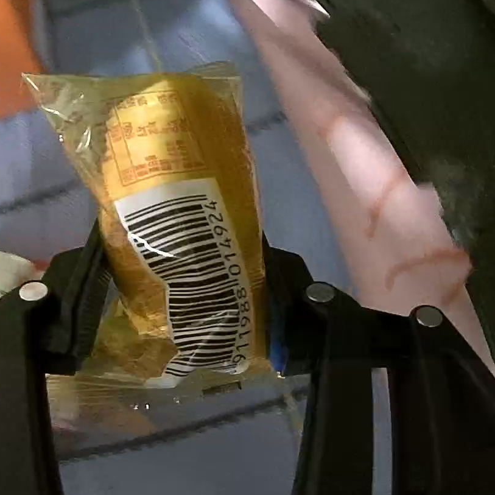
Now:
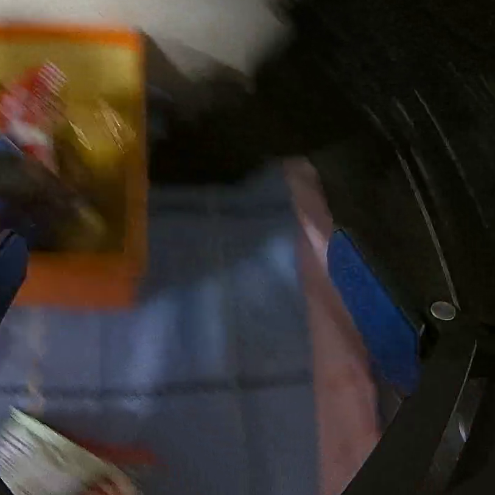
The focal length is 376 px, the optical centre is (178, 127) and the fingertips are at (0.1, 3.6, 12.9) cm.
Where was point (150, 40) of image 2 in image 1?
out of view
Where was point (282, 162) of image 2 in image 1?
out of view
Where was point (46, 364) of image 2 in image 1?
out of view
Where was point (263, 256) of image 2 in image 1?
[193, 16]
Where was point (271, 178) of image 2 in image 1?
out of view
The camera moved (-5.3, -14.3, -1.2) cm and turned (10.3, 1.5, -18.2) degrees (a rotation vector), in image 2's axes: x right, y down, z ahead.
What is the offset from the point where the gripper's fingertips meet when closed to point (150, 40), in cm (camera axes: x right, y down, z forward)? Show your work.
In image 1: out of view, so can't triangulate
Estimated depth ≈ 33.4 cm
Right of the camera ≈ -2.5 cm
Down from the camera ≈ -7.9 cm
From the fingertips = (right, down, depth) - fingertips = (-2.5, -7.9, 33.4) - (0.1, 3.6, 12.9) = (-2.6, -11.5, 20.5) cm
If I closed now, would that point be between the fingertips? no
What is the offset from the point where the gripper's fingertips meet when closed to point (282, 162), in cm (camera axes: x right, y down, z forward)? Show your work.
In image 1: out of view, so can't triangulate
Estimated depth ≈ 34.9 cm
Right of the camera ≈ 10.0 cm
Down from the camera ≈ 3.3 cm
From the fingertips = (right, down, depth) - fingertips = (10.0, 3.3, 34.9) - (0.1, 3.6, 12.9) = (9.9, -0.3, 22.0) cm
If I closed now, would that point be between the fingertips? no
